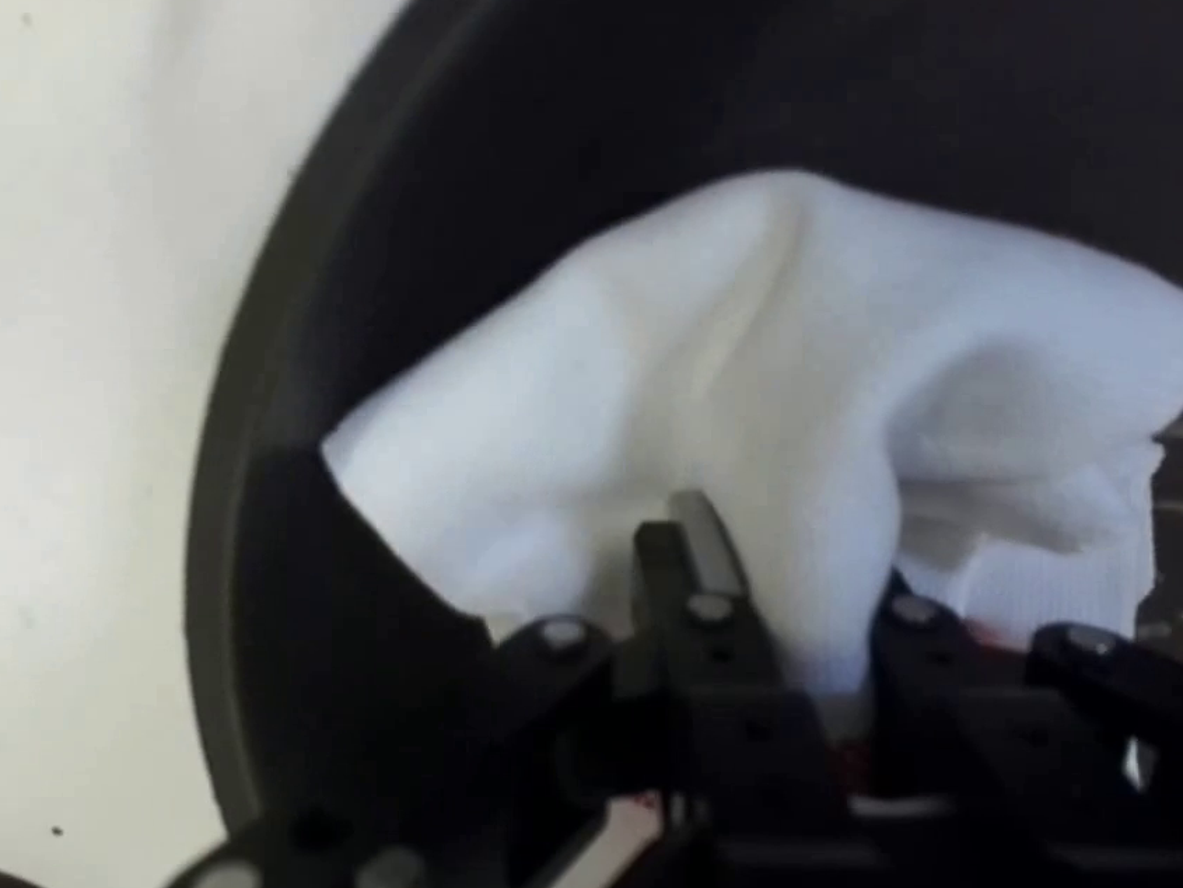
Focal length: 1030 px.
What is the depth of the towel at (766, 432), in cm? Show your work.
True span ≈ 11.1 cm
Edges: (450, 343), (1150, 540)
Span in pixels = √((1150 − 450)² + (540 − 343)²) = 727 px
Depth = focal length × true span ÷ span in pixels = 1030 × 11.1 ÷ 727 = 15.7 cm
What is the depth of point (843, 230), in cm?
13.8
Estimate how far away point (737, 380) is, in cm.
14.5
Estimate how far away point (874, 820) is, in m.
0.091
